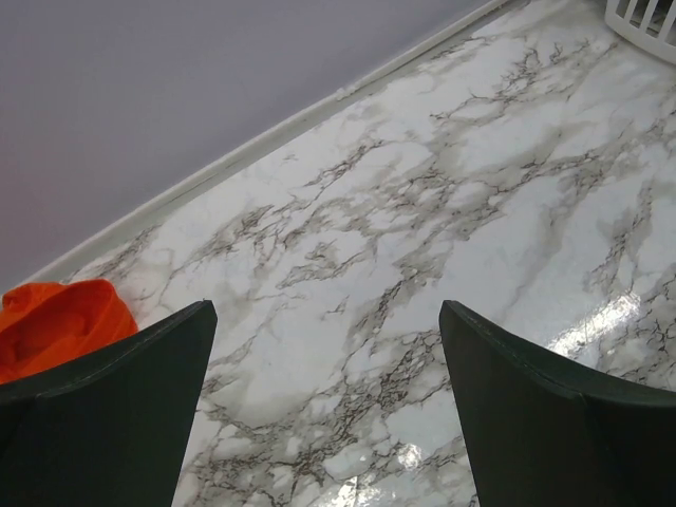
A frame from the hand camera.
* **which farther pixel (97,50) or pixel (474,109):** pixel (474,109)
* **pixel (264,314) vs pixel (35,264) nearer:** pixel (264,314)
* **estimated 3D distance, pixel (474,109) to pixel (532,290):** 22 cm
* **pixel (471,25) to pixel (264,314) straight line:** 44 cm
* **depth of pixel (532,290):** 35 cm
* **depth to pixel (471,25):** 52 cm
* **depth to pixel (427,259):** 39 cm
